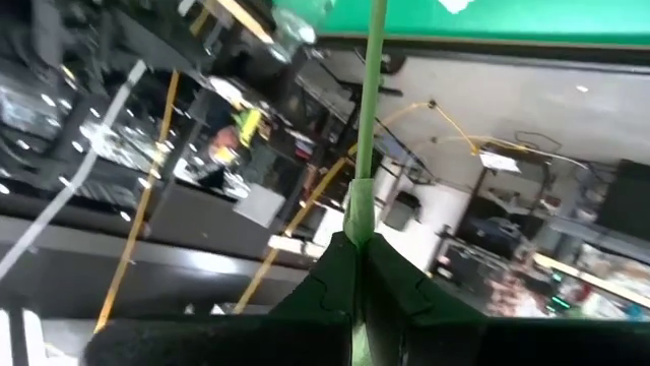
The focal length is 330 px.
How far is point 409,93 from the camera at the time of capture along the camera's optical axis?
9.050ft

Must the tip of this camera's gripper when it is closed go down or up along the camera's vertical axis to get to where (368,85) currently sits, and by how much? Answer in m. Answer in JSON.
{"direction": "up", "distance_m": 0.050}

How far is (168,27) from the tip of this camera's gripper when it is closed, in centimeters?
36.7

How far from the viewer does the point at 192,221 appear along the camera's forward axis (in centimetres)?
347.5

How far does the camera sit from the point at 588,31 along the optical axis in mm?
319

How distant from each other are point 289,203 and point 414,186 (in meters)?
2.457

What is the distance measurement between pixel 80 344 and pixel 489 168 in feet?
13.432

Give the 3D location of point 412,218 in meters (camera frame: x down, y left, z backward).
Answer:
(0.521, -1.388, -5.373)

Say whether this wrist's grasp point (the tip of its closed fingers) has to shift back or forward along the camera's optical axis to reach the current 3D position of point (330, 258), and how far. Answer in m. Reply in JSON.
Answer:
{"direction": "back", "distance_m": 0.029}

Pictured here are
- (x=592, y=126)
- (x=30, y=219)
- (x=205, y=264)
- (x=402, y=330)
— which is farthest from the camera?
(x=205, y=264)

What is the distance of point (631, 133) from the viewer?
1.903m

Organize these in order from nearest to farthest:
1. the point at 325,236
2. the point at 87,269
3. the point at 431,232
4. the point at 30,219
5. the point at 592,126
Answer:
the point at 592,126, the point at 30,219, the point at 87,269, the point at 325,236, the point at 431,232

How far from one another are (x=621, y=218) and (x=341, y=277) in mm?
2825

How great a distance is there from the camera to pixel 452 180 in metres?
4.868

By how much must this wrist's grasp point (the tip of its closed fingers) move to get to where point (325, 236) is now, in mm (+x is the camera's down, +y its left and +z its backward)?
(674, 45, -4442)

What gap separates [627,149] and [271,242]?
3.567 meters

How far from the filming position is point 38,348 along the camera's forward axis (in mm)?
1565

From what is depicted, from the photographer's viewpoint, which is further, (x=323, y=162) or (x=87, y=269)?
(x=87, y=269)

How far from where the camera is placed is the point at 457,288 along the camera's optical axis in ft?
8.901

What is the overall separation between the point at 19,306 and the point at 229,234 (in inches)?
83.64

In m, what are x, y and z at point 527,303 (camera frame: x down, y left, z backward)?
(0.995, -1.695, -2.760)

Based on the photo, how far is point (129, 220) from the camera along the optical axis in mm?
3099

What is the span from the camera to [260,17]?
23.66 inches

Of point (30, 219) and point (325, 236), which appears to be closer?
point (30, 219)

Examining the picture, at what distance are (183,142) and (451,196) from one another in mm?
3933

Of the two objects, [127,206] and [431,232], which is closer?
[127,206]

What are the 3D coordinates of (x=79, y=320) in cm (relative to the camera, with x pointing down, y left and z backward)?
(125.6, 232.1, -303.2)
